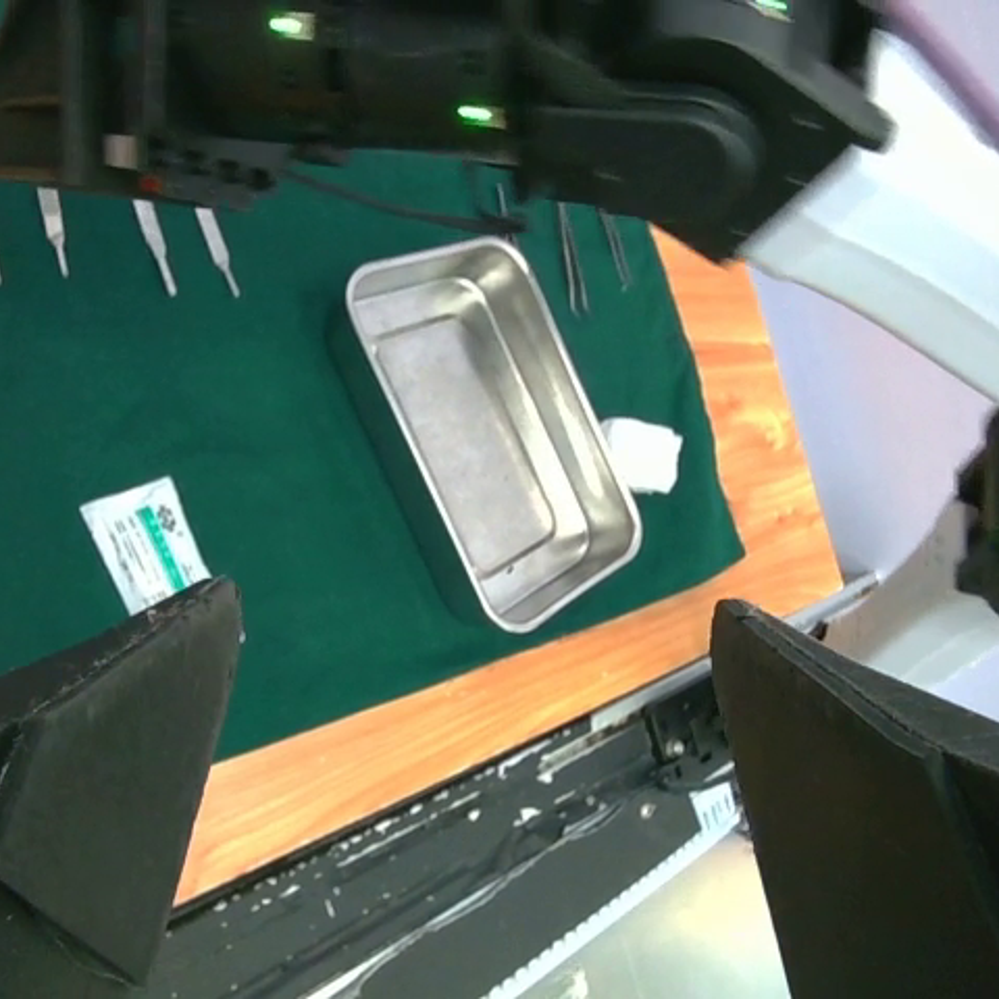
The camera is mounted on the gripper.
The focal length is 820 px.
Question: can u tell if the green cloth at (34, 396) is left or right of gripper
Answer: left

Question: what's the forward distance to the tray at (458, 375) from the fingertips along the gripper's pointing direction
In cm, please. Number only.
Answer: 34.7

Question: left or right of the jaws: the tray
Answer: left

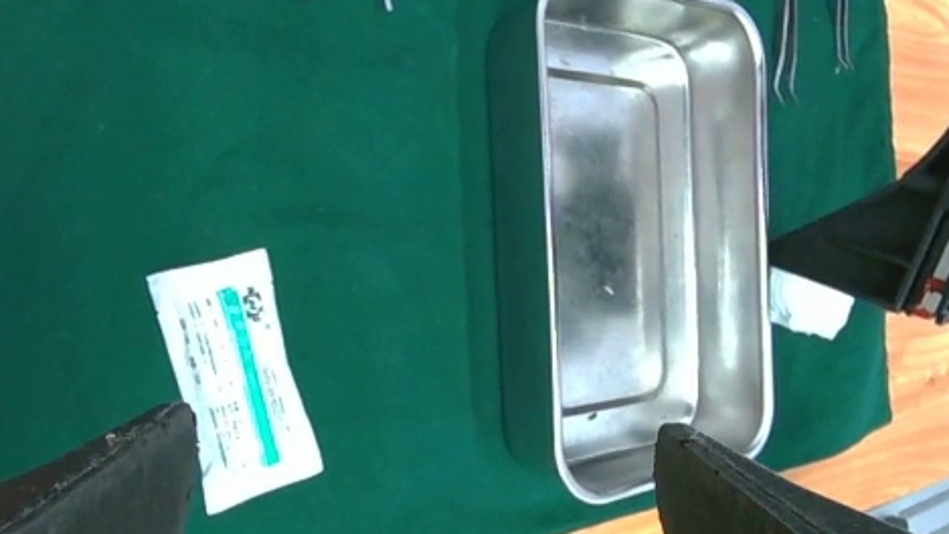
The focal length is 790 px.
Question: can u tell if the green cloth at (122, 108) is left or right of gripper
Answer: left

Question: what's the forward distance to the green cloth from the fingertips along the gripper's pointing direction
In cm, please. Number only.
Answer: 15.8

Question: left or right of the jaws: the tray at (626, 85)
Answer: right

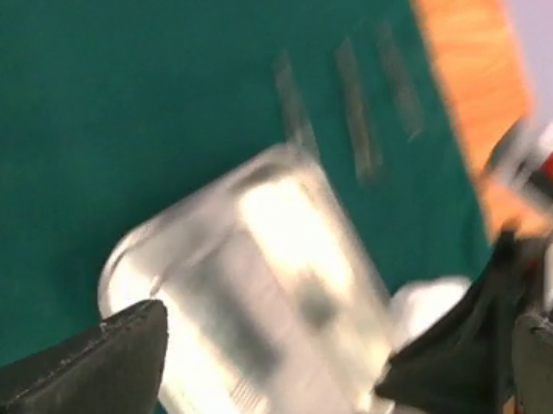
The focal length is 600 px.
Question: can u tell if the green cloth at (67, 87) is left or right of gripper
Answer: left

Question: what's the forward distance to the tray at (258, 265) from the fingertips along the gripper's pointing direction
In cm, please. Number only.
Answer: 16.7

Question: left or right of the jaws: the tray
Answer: left

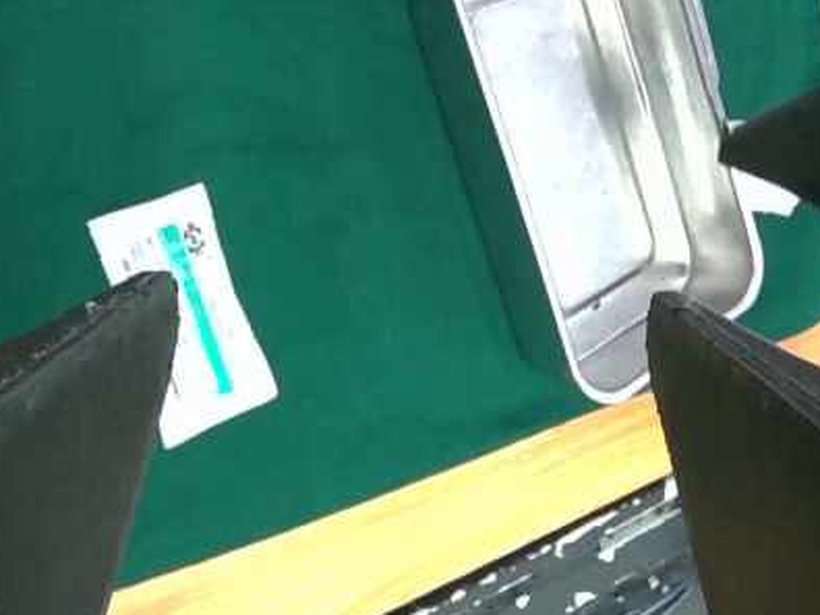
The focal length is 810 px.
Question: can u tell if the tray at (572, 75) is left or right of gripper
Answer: right

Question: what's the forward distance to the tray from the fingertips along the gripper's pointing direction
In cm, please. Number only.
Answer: 26.0

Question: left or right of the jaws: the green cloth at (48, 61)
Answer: left

